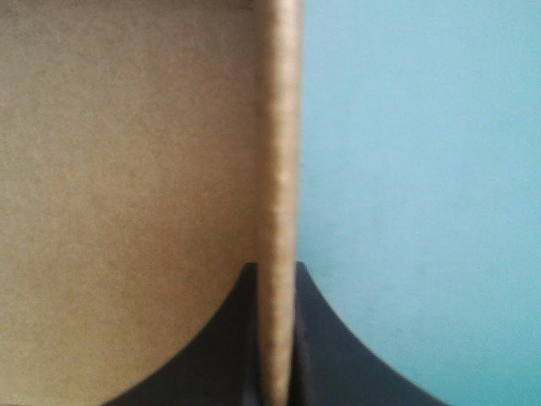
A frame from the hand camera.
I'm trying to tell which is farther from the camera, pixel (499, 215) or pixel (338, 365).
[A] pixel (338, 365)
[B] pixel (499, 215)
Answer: [B]
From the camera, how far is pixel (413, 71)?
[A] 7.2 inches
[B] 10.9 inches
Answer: [B]
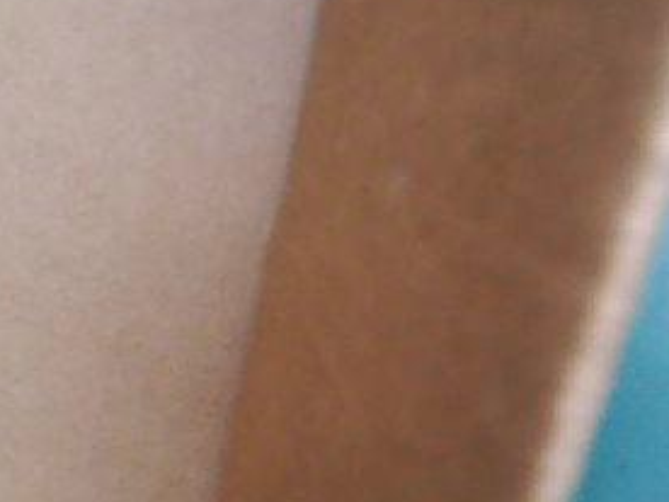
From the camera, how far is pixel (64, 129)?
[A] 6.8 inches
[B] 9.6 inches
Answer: [A]
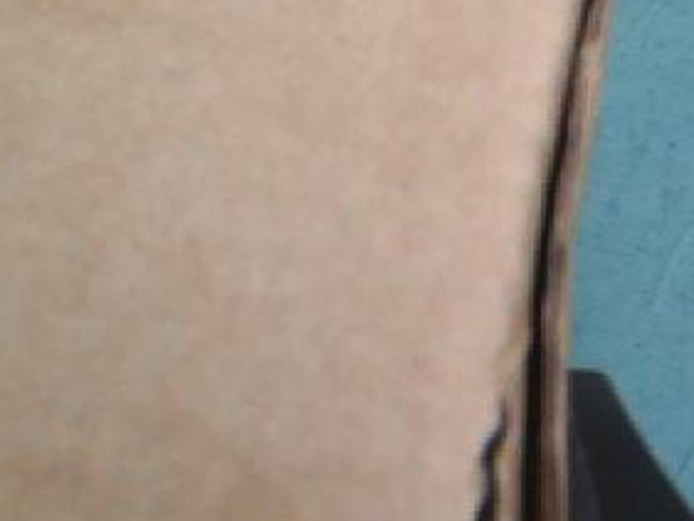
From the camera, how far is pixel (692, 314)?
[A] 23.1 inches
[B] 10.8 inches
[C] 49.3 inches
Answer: [B]
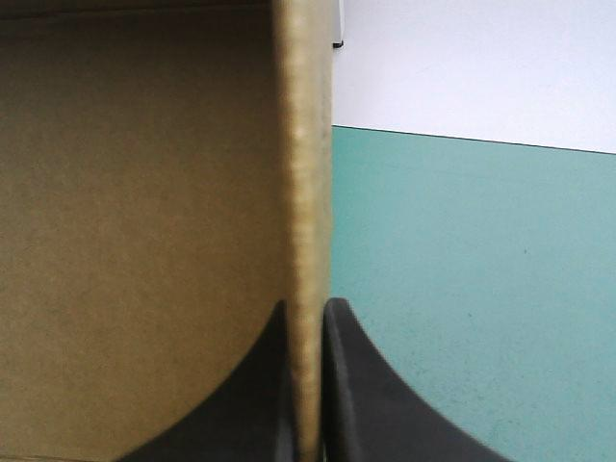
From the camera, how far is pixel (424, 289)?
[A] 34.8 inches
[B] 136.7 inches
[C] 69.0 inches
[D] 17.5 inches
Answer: [D]
